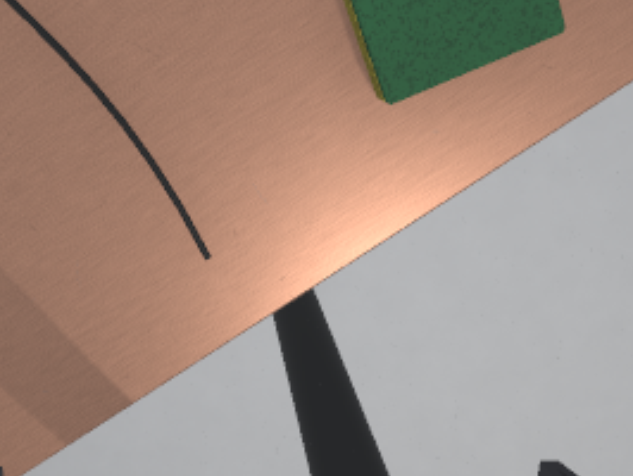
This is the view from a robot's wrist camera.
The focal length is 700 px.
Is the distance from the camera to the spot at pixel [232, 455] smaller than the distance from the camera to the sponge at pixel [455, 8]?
Nope.

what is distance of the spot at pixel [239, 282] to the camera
Its depth is about 0.465 m.

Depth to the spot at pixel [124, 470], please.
1.462 m or so.

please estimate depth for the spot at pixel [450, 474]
Depth: 1.583 m.

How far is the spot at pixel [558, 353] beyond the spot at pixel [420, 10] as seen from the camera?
Approximately 1.122 m.

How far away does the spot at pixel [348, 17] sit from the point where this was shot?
Somewhere near 0.425 m.

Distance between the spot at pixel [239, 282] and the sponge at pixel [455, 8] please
Looks like 0.210 m.

